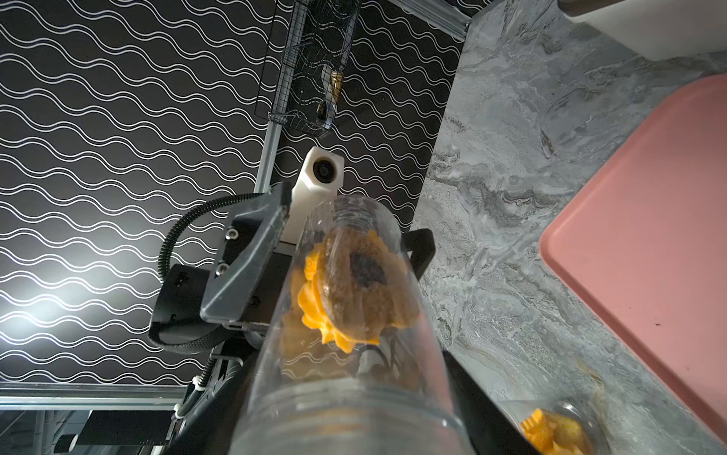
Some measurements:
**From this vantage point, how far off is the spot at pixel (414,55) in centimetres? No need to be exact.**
67

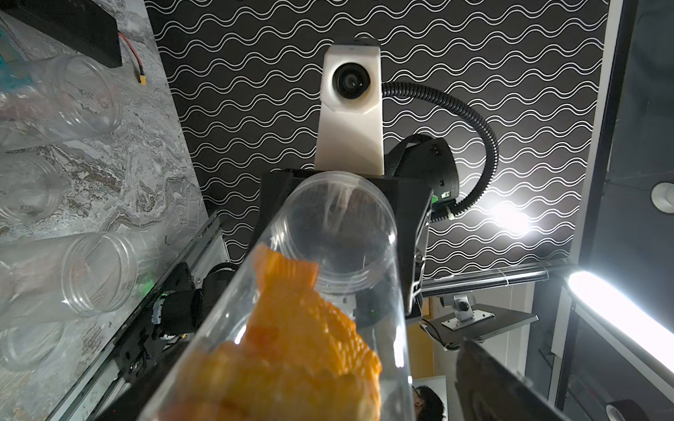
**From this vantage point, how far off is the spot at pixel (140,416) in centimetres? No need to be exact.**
6

